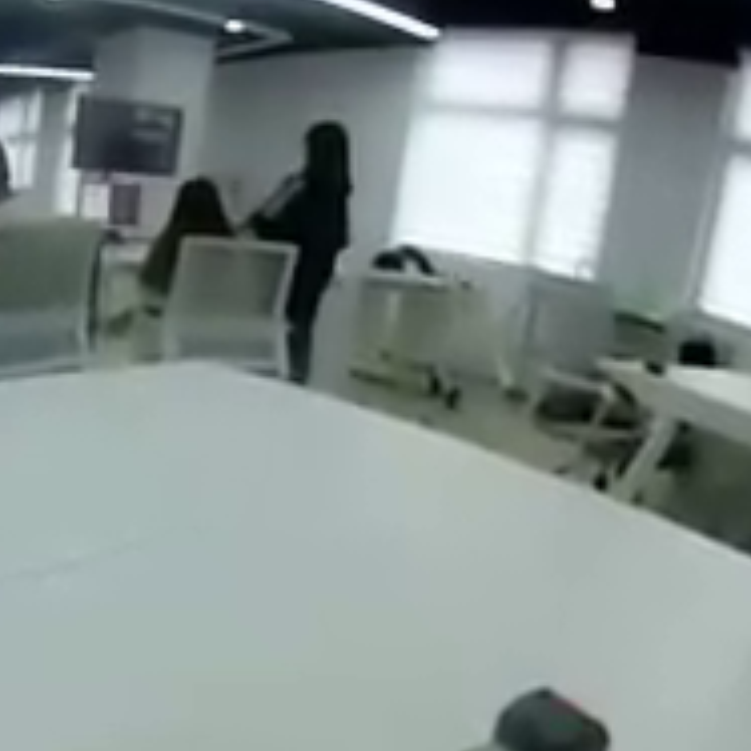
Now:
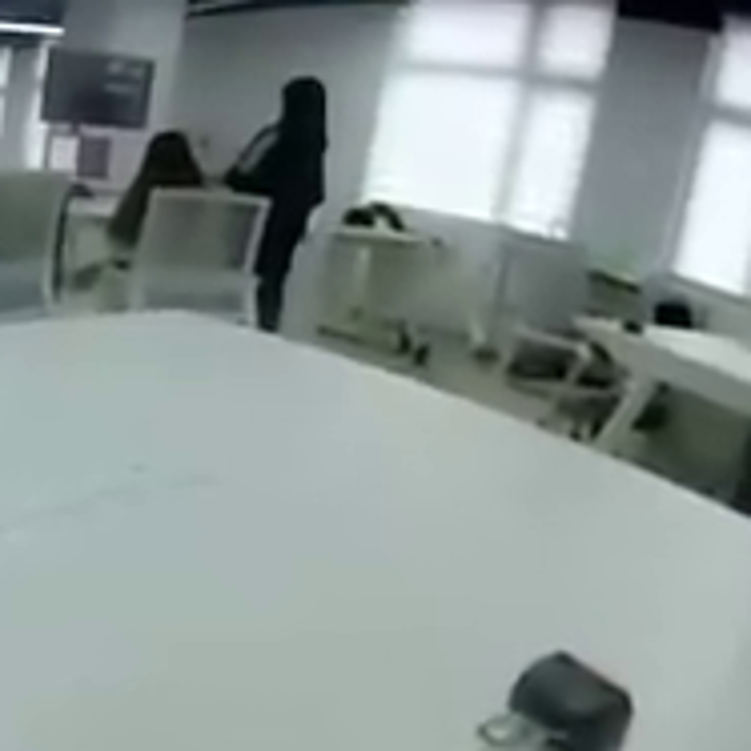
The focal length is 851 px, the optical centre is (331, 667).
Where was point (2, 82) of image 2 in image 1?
[33, 128]
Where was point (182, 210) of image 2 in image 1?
[212, 257]
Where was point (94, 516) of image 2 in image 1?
[120, 563]
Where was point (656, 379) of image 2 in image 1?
[678, 419]
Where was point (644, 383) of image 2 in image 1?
[667, 424]
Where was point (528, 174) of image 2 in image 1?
[553, 215]
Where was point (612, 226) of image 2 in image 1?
[637, 265]
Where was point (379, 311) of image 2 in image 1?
[409, 355]
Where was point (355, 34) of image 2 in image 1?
[378, 77]
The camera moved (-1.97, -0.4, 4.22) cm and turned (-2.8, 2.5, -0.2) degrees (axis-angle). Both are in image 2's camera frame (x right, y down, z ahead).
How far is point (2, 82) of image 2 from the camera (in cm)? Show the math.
Match in image 1: (33, 128)
Lens distortion: too large to triangulate
Depth ≈ 470.1 cm
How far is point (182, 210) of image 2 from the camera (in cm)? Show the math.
Match in image 1: (212, 257)
Lens distortion: too large to triangulate
Depth ≈ 271.0 cm
